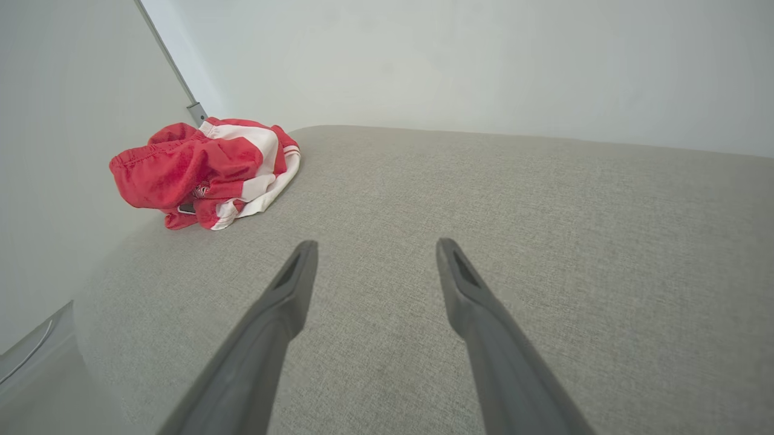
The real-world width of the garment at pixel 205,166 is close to 8.4 in.
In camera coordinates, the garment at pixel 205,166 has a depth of 13.0 in.
